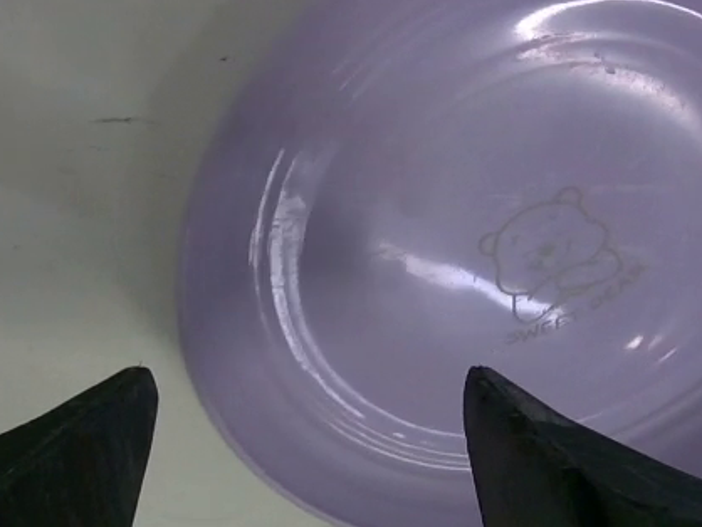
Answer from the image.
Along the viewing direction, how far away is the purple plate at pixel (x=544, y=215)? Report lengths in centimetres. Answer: 19 cm
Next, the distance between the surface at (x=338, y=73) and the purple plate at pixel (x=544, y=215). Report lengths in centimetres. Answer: 7 cm
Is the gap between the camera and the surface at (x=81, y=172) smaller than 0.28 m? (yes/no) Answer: yes
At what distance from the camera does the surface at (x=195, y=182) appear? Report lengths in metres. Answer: 0.17 m
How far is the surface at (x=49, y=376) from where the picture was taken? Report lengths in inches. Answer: 8 in
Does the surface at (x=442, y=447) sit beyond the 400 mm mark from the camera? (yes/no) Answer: no
